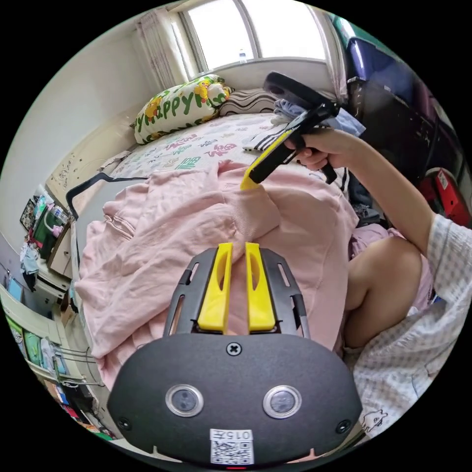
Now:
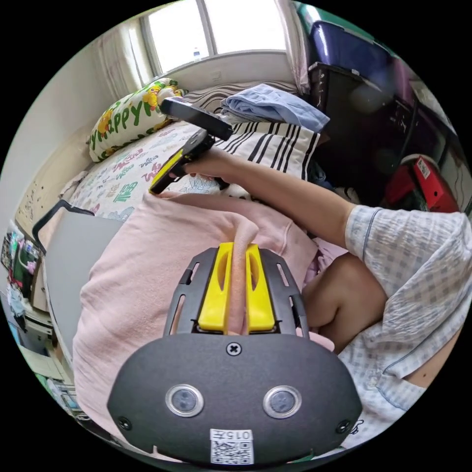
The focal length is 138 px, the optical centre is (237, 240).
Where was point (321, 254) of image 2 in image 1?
[355, 240]
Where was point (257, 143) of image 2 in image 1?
hidden
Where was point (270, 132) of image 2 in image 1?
hidden
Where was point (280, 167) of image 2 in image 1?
hidden
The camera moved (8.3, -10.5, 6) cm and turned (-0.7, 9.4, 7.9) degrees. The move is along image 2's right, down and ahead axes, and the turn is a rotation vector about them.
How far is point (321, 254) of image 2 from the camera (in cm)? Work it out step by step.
In image 1: (355, 240)
Lens distortion: too large to triangulate
Depth by eye ≈ 39.7 cm
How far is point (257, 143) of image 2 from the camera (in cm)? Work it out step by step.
In image 1: hidden, so can't triangulate
Depth by eye ≈ 33.9 cm
